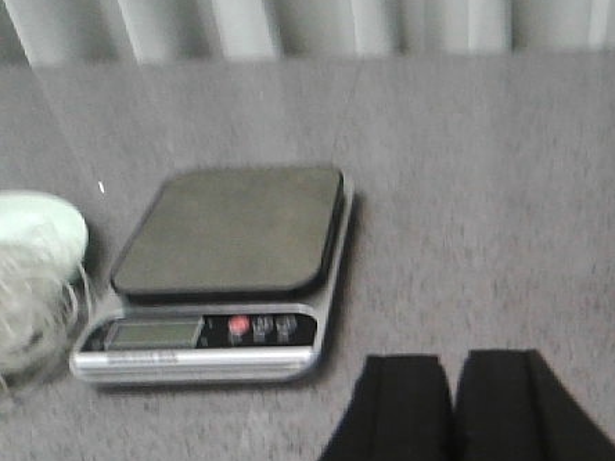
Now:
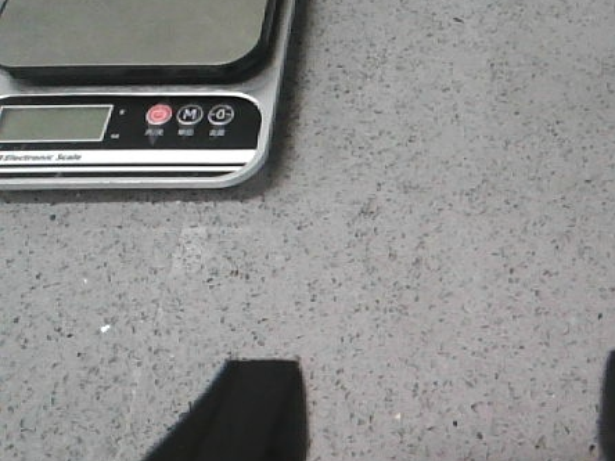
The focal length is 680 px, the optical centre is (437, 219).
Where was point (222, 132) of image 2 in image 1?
[287, 338]
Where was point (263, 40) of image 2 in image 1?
[321, 270]
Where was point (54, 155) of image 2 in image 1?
[156, 357]
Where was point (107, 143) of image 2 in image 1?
[198, 347]
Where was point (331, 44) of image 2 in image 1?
[370, 273]
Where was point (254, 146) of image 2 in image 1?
[311, 347]
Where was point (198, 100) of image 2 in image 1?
[270, 316]
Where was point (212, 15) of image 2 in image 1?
[283, 252]
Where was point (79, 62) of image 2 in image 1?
[183, 287]
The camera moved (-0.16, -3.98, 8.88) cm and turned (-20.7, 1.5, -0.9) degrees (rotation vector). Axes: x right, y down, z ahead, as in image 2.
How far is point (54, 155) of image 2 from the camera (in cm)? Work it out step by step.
Same point in image 1: (156, 357)
Lens distortion: small
Corrected for the turn = (156, 357) rotated by (20.7, -1.5, 0.9) degrees = (136, 104)
Parallax in x = 136 - 54 = 82 px
Pixels from centre = 136 - 437 = -301 px
Depth = (focal length * move right - pixels from centre * move ahead) / parallax = (680 * (-0.16) - (-301) * 8.88) / 82 = (-108.8 - (-2672.88)) / 82 = 2564.08 / 82 = 31.3 cm
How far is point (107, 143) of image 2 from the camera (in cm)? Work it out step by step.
Same point in image 1: (198, 347)
Lens distortion: small
Corrected for the turn = (198, 347) rotated by (20.7, -1.5, 0.9) degrees = (178, 95)
Parallax in x = 178 - 107 = 71 px
Pixels from centre = 178 - 437 = -259 px
Depth = (focal length * move right - pixels from centre * move ahead) / parallax = (680 * (-0.16) - (-259) * 8.88) / 71 = (-108.8 - (-2299.92)) / 71 = 2191.12 / 71 = 30.9 cm
